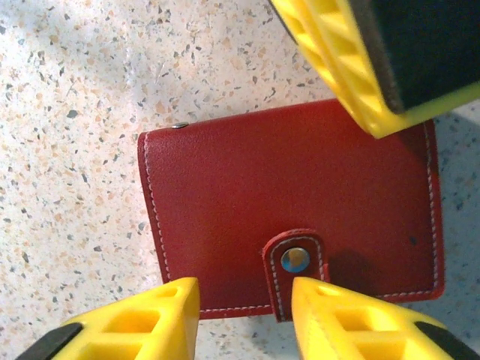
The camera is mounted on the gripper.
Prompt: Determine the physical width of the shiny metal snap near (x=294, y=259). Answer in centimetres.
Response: 1.0 cm

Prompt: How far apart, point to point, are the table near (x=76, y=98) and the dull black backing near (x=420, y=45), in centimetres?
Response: 13.3 cm

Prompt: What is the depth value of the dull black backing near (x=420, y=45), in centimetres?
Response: 4.3 cm

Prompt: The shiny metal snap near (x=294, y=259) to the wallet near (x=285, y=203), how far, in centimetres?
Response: 2.0 cm

